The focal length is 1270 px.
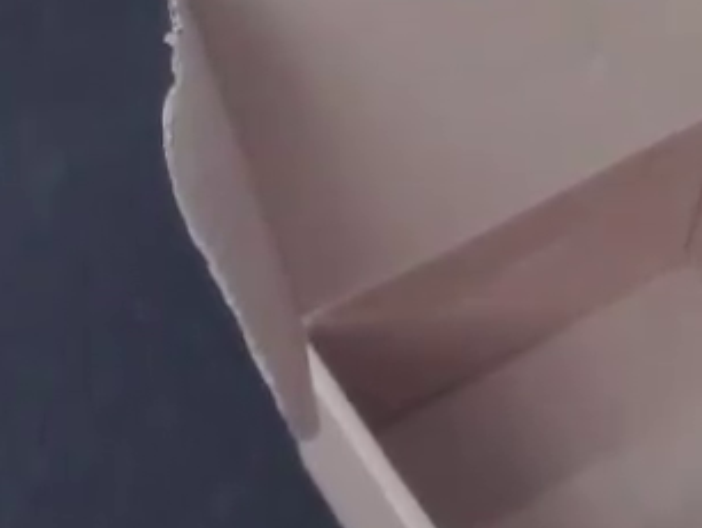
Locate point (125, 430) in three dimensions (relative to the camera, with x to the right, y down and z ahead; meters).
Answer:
(-0.081, 0.059, 0.445)

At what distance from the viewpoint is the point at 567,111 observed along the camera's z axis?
1.253ft

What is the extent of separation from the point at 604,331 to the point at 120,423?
0.180 m

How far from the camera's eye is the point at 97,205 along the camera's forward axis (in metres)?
0.502

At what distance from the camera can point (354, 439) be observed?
339 millimetres

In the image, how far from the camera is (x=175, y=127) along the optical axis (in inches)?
10.02

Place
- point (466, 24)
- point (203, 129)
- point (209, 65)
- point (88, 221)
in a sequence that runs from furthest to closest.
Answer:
point (88, 221) > point (466, 24) > point (209, 65) > point (203, 129)

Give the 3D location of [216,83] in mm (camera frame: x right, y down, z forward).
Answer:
(-35, -47, 324)

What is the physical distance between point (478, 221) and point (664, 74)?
0.080 metres

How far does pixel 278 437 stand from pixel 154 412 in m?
0.046

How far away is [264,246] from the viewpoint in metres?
0.331

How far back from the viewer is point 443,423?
441 millimetres

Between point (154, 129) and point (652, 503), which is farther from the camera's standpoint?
point (154, 129)

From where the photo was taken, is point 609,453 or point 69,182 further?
point 69,182

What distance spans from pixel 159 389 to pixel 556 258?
15.0 centimetres

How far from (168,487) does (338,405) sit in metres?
0.113

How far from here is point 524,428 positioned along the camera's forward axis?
43.9 cm

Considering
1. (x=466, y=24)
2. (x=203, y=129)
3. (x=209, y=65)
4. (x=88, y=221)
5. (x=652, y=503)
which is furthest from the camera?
(x=88, y=221)

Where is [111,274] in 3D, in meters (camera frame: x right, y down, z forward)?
(-0.092, 0.004, 0.483)

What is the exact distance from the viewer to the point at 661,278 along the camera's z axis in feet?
1.551

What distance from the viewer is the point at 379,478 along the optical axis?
332 mm

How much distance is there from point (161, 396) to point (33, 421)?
49 millimetres

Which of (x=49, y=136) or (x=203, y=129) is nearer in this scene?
(x=203, y=129)
